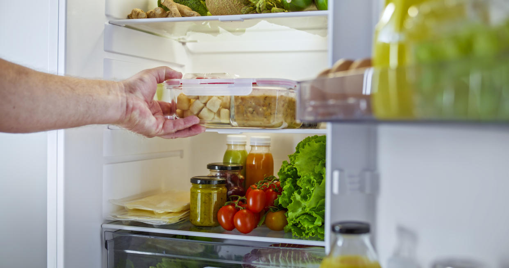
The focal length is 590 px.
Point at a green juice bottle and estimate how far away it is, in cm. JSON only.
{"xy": [236, 151], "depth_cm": 132.6}
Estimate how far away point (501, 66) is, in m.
0.54
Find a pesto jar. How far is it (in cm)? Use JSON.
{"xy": [206, 200], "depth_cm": 119.1}
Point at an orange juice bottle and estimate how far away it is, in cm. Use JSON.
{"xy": [259, 161], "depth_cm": 129.0}
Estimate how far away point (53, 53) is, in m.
1.12
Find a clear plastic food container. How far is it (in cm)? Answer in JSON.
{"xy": [235, 101], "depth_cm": 110.8}
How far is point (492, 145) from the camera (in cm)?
62.1
